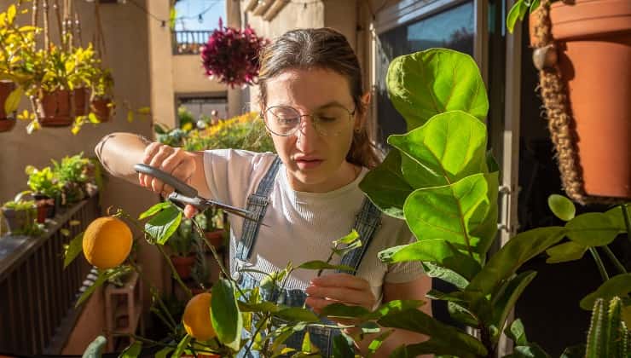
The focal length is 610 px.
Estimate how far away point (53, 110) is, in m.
2.50
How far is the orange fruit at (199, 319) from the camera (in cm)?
39.8
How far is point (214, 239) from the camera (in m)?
4.08
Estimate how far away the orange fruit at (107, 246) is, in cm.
44.7
